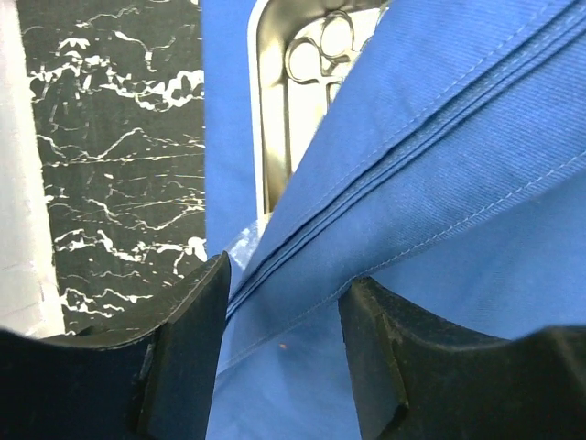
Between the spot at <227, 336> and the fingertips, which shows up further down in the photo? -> In the photo, the spot at <227, 336> appears further down.
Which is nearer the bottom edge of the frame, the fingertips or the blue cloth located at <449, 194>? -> The fingertips are nearer the bottom of the frame than the blue cloth located at <449, 194>.
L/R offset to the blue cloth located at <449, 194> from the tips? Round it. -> My estimate is 5 centimeters right.
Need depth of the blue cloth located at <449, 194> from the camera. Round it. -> Roughly 10 centimeters.
